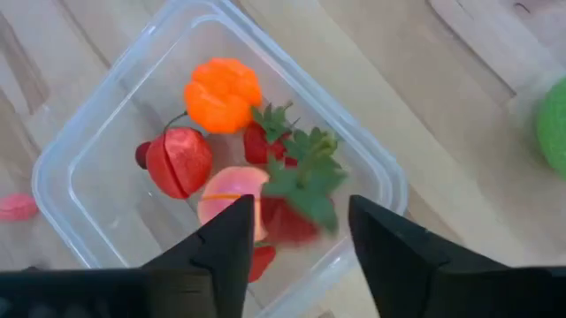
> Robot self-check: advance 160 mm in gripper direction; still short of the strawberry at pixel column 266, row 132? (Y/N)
N
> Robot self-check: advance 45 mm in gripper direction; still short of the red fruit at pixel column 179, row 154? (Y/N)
Y
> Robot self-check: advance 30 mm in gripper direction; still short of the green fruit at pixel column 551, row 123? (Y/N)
Y
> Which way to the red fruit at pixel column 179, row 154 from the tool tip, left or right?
left
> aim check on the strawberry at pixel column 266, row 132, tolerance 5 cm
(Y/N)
Y
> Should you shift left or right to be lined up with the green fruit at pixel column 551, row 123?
right
